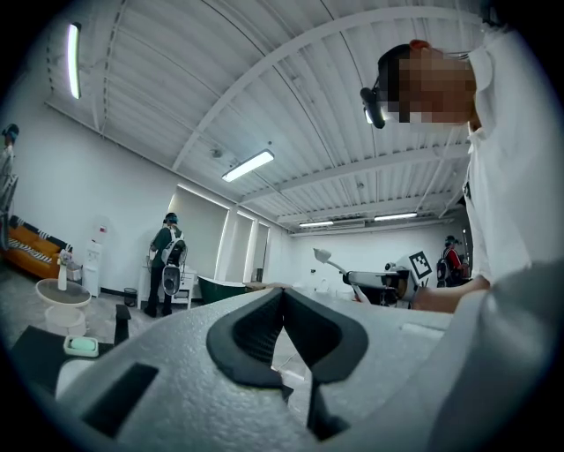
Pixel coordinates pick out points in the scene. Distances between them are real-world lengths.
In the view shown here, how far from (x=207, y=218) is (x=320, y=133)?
10.385ft

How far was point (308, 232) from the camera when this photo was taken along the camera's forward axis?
4835 millimetres

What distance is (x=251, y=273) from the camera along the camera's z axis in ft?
13.273

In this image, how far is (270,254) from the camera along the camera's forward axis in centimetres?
491.2

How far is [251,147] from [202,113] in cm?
92.4

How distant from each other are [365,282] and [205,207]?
12.181 feet

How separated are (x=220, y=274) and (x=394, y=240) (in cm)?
527.8

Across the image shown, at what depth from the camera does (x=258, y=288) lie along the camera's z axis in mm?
3240

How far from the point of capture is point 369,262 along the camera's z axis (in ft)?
12.399

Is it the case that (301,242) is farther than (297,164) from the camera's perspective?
Yes

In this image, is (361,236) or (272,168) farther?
(361,236)

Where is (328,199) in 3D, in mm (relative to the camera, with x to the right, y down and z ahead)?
(1223, -615, 3414)

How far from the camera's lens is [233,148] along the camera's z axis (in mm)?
2040

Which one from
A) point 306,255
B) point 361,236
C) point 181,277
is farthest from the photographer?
point 306,255

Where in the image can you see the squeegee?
[325,256]

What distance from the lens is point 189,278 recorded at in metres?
2.151

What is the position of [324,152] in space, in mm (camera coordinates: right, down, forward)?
(690, -1152, 1966)

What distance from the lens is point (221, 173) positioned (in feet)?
8.956
